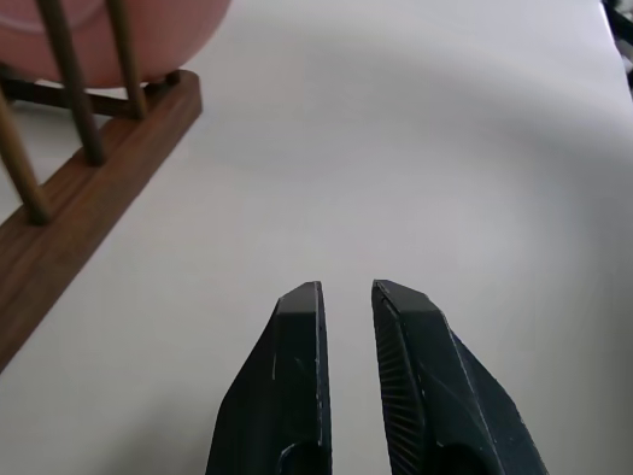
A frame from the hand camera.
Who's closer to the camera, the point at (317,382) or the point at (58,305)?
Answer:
point at (317,382)
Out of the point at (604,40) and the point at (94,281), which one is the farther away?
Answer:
point at (604,40)
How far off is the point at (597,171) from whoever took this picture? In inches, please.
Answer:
10.5
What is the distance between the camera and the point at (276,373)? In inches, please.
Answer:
2.7
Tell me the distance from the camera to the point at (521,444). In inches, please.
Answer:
2.4
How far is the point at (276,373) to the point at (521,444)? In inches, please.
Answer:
1.3
